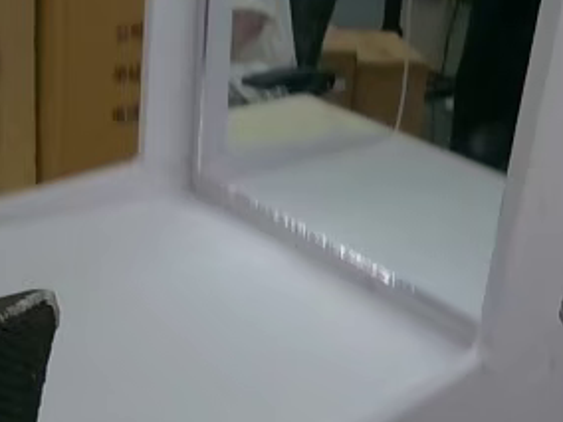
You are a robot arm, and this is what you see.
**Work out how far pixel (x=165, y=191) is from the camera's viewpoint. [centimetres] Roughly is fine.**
Approx. 30cm.

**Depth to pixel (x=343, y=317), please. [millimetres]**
Approx. 223mm.

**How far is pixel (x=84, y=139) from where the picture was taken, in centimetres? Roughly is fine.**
Approx. 55cm.

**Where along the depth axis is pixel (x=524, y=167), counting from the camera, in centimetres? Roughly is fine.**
Approx. 18cm.

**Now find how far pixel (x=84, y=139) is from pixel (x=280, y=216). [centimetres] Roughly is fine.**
Approx. 32cm.

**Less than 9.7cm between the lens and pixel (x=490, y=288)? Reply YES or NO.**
NO.

